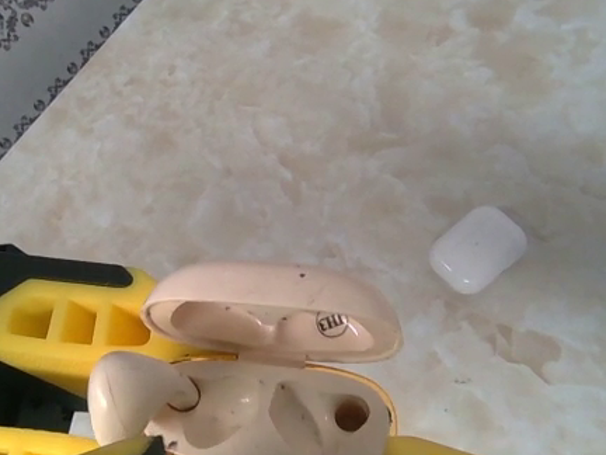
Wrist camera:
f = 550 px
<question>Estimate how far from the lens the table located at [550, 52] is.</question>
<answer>43.9 cm</answer>
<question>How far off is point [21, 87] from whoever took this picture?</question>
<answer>61.8 cm</answer>
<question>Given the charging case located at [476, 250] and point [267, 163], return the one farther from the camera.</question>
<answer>point [267, 163]</answer>
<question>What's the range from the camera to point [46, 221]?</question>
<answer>51.0 cm</answer>
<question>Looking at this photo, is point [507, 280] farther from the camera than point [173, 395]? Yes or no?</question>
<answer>yes</answer>
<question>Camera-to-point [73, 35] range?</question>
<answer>64.1 cm</answer>
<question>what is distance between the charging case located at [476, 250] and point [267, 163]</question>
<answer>18.8 cm</answer>
